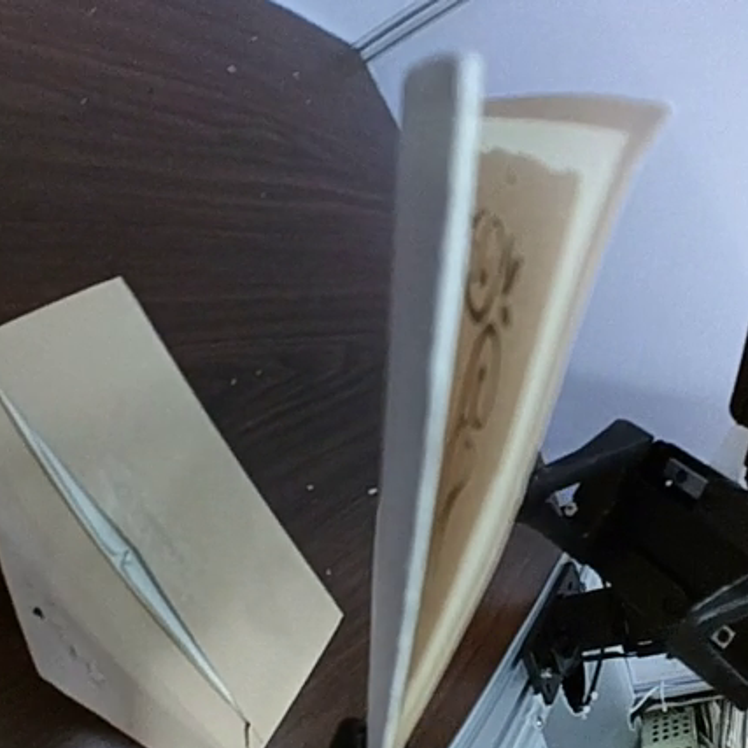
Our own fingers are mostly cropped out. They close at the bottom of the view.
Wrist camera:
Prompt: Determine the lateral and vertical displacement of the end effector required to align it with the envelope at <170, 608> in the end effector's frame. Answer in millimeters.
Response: Move the gripper 86 millimeters left and 77 millimeters down.

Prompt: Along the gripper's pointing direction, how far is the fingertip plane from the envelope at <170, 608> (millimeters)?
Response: 122 millimeters from the fingertips.

